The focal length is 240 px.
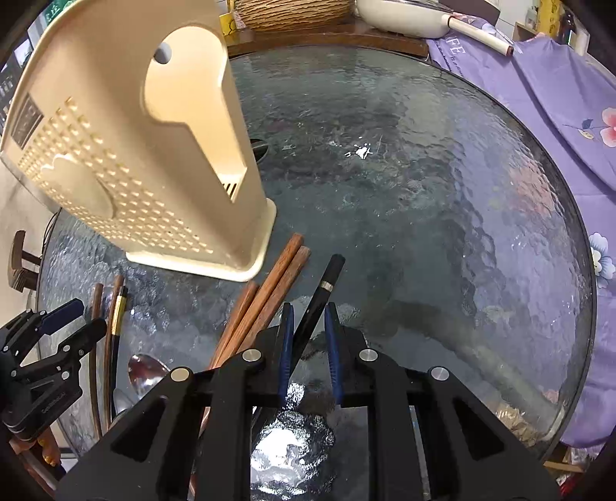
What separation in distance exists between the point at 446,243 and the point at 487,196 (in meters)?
0.073

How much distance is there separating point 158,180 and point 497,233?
0.211 metres

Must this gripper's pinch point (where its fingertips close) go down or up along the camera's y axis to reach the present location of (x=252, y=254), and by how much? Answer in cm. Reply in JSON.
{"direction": "up", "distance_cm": 3.3}

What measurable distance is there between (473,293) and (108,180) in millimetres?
201

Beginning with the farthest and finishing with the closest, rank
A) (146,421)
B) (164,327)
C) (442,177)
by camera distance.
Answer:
(442,177) > (164,327) > (146,421)

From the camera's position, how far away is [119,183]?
66 mm

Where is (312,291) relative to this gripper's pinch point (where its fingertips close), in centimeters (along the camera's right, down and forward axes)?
(0.2, -1.1, 1.0)

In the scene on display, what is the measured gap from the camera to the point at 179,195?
0.075 meters

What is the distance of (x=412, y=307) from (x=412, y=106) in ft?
0.759

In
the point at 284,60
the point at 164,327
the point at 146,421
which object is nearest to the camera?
the point at 146,421

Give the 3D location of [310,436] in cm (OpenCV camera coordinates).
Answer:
(0.2, 10.3, 10.0)

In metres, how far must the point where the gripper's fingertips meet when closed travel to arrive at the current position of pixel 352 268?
0.039

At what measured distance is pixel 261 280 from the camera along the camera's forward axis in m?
0.145

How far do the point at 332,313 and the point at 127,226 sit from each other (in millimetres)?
120

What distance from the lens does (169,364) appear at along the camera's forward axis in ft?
0.410

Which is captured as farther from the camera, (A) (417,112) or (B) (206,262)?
(A) (417,112)

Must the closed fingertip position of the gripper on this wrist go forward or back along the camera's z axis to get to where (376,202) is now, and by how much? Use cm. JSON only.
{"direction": "forward", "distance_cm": 3.4}

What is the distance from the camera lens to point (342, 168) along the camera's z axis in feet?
0.595

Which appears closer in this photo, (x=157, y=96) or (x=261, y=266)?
(x=157, y=96)

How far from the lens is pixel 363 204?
0.537 feet

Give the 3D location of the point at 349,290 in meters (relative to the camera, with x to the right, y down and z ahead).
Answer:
(0.025, 0.024, 0.137)

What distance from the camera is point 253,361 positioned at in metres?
0.072

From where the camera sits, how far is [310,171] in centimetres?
18.3

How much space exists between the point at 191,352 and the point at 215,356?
2.1 cm

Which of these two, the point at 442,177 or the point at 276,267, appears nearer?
the point at 276,267

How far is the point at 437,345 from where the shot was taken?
11.5 cm

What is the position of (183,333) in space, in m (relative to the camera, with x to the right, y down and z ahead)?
(-0.081, 0.056, 0.134)
